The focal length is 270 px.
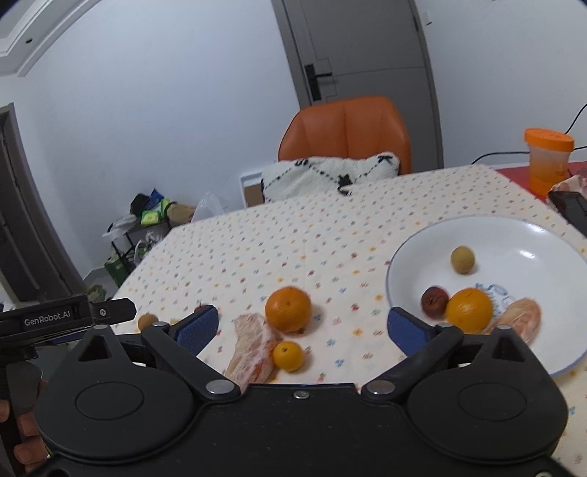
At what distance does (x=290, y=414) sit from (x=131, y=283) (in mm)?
468

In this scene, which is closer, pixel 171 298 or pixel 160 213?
pixel 171 298

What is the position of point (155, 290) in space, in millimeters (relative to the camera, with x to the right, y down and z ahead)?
(-226, 73, 373)

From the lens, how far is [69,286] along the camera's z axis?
6.731 ft

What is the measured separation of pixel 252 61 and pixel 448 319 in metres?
1.75

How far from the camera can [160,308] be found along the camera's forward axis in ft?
1.08

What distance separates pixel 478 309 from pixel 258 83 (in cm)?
171.5

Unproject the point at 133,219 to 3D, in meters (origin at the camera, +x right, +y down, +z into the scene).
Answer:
(-1.240, -0.169, 1.743)

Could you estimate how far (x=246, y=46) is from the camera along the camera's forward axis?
1.35 metres

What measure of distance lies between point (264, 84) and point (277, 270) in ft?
5.03

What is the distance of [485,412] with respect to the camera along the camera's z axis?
0.04 meters

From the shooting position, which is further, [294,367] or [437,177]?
[437,177]

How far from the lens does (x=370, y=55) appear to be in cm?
136.0

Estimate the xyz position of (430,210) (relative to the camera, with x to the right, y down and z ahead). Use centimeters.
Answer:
(19.1, -4.8, 37.6)

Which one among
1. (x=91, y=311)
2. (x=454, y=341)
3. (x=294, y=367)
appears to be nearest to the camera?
(x=454, y=341)

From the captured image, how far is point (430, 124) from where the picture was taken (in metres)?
1.55

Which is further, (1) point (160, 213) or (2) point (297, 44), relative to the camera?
(1) point (160, 213)

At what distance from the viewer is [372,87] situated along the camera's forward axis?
57.67 inches

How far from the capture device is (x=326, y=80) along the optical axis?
145.6cm

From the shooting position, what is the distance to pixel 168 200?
174.7 centimetres

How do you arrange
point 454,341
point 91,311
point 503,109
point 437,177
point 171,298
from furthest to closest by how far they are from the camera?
point 503,109 > point 437,177 > point 171,298 > point 91,311 > point 454,341

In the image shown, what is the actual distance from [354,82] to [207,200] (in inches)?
45.97

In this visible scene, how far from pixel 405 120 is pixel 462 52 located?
64.2cm
